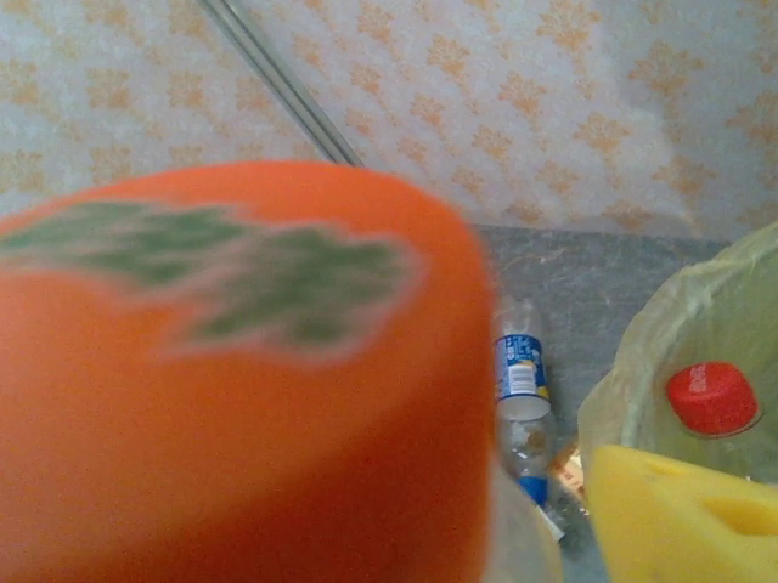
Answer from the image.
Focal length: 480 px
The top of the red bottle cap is 28 cm above the floor.
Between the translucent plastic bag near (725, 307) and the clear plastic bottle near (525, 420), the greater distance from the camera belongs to the clear plastic bottle.
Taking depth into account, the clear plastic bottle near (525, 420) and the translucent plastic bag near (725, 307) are 29 cm apart.
